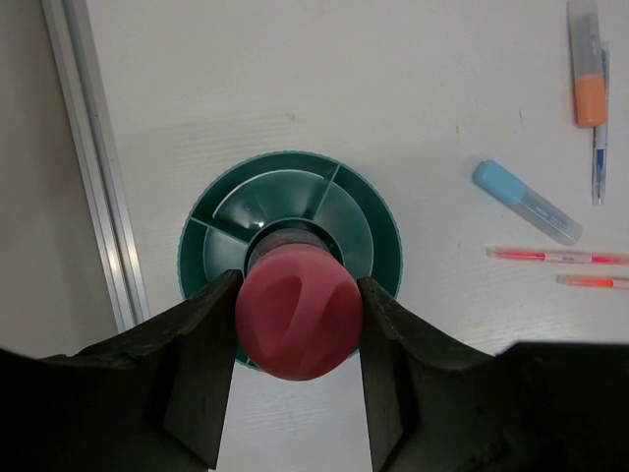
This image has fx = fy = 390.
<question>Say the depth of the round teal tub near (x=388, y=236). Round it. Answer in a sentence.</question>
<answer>The range from the camera to the round teal tub near (x=388, y=236) is 26 centimeters.</answer>
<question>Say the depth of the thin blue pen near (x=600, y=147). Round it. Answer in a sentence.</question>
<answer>The range from the camera to the thin blue pen near (x=600, y=147) is 37 centimeters.</answer>
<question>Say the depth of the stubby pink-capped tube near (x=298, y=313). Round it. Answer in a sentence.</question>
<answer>The range from the camera to the stubby pink-capped tube near (x=298, y=313) is 12 centimeters.</answer>
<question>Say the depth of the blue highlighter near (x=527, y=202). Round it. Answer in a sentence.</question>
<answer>The range from the camera to the blue highlighter near (x=527, y=202) is 35 centimeters.</answer>
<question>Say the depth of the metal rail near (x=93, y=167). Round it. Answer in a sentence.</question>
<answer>The range from the camera to the metal rail near (x=93, y=167) is 35 centimeters.</answer>
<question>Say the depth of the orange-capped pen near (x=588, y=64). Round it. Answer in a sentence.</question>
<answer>The range from the camera to the orange-capped pen near (x=588, y=64) is 36 centimeters.</answer>
